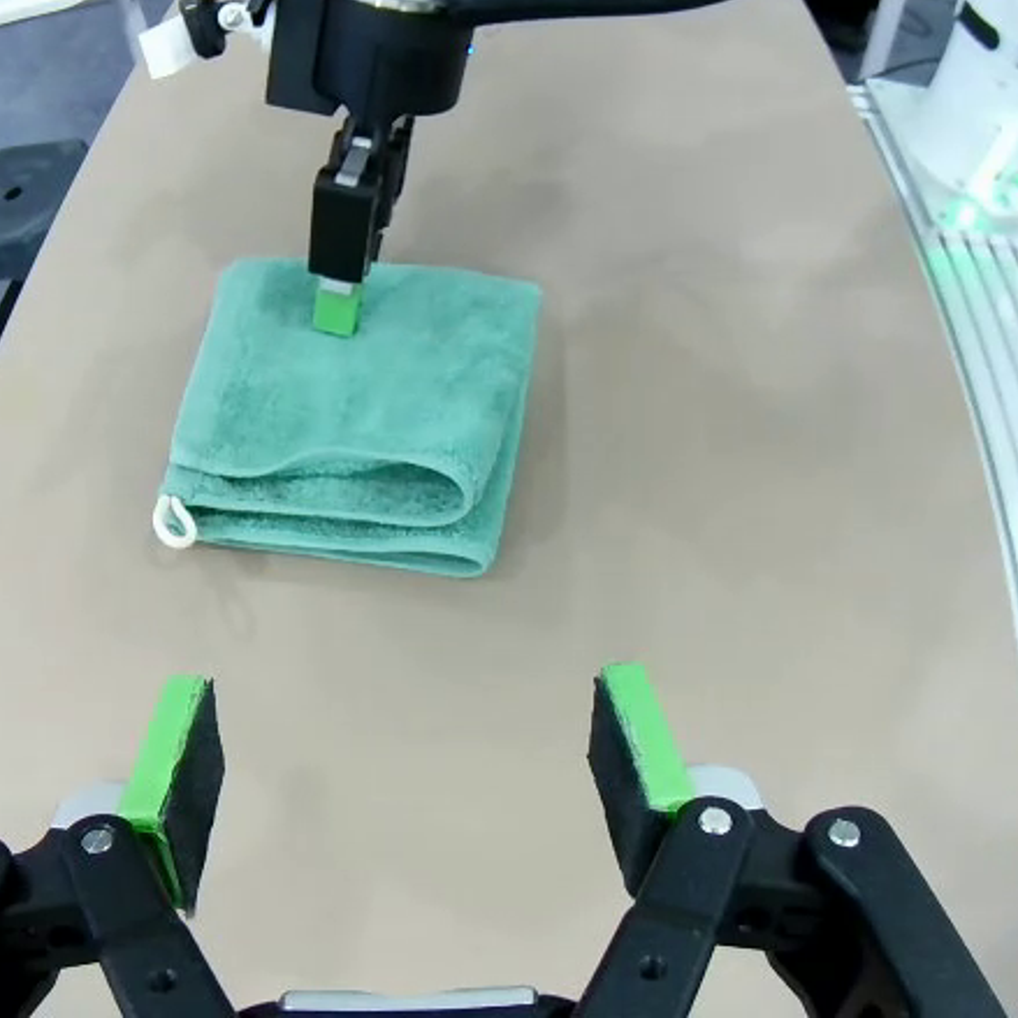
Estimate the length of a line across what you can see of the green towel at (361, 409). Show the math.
Real span ≈ 17.4 cm
Edges: (188, 386), (521, 431)
Span in the image = sqrt((521 - 188)^2 + (431 - 386)^2) = 336 px
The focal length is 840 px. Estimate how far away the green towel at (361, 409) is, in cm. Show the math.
Distance = focal length * real span / span in the image = 840 * 17.4 / 336 = 43.5 cm
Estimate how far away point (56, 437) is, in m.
0.459
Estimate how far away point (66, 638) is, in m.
0.397
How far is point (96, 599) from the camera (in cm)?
40.6
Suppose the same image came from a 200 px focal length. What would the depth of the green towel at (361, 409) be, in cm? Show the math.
Distance = focal length * real span / span in the image = 200 * 17.4 / 336 = 10.4 cm
